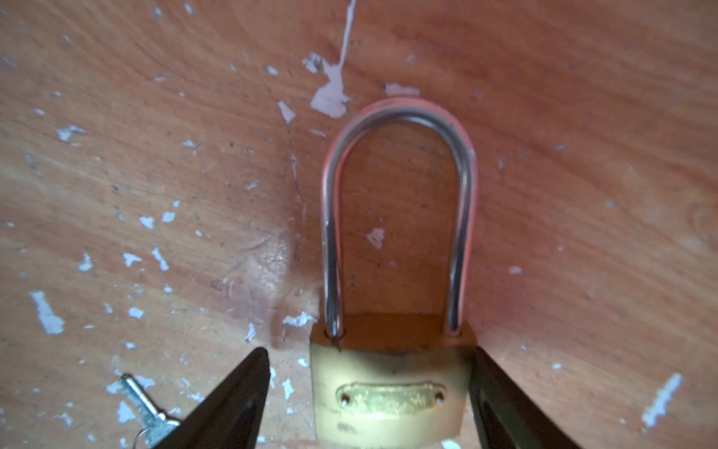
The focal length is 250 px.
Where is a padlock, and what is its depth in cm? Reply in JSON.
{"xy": [390, 362], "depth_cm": 8.2}
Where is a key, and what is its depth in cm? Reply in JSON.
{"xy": [158, 424], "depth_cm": 11.8}
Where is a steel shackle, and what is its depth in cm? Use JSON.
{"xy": [420, 111], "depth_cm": 7.4}
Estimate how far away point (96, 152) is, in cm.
8.1
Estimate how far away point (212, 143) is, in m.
0.079
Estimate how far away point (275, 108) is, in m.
0.076
